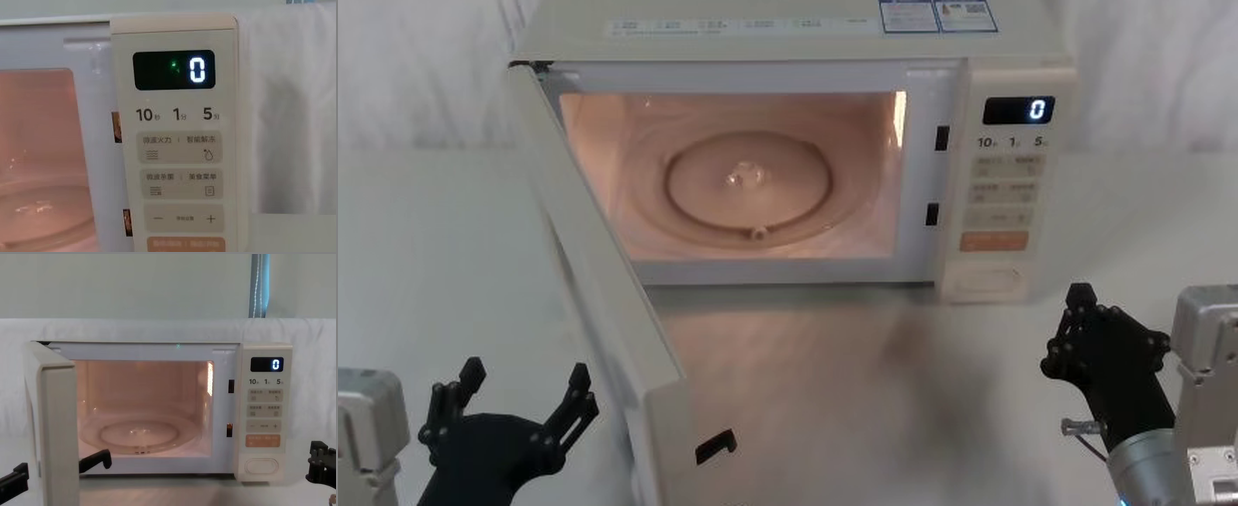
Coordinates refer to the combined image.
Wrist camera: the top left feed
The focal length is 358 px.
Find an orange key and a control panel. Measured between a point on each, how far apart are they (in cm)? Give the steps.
Orange key: at (188, 250), depth ≈ 26.9 cm
Control panel: at (177, 162), depth ≈ 24.9 cm
Difference in the image plane ≈ 6.6 cm
Depth difference = 26.9 − 24.9 = 2.0 cm
Straight-line distance = √(difference in the image plane² + depth difference²) = √(6.6² + 2.0²) = 6.9 cm
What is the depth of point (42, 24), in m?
0.229
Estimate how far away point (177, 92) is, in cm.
23.4
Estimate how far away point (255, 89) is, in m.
0.549
